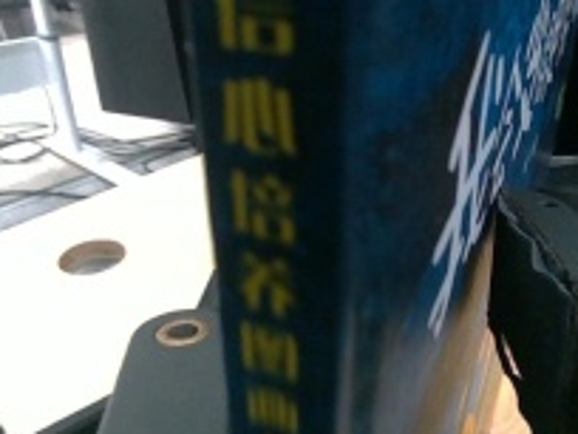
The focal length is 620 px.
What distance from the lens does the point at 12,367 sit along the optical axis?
1.254 feet

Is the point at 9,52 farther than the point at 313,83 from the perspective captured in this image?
Yes

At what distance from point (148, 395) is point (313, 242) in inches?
1.29

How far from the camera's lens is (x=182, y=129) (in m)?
2.150

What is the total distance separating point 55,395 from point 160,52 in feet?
5.130

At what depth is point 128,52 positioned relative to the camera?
1922mm

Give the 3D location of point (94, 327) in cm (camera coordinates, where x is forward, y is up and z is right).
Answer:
(41.1, -7.2, -12.3)

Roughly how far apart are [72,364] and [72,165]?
1787 millimetres

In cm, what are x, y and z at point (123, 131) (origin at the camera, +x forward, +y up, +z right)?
(220.0, 28.7, -55.5)

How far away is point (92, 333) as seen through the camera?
0.406m

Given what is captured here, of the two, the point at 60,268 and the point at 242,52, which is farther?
the point at 60,268

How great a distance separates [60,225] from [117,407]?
494mm

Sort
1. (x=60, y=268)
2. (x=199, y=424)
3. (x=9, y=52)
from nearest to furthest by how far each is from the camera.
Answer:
1. (x=199, y=424)
2. (x=60, y=268)
3. (x=9, y=52)

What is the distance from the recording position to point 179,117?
6.236 ft

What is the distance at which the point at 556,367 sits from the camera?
81mm

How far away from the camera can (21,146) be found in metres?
2.210

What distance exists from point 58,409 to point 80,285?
0.392 ft

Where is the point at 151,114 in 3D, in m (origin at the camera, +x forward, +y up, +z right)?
(2.001, 0.315, -0.418)

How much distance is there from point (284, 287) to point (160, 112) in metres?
1.977

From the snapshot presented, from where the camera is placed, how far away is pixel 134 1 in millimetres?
1773

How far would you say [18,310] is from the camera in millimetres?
431

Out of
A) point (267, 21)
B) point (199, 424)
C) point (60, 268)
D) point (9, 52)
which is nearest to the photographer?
point (267, 21)

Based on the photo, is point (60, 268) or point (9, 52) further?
point (9, 52)
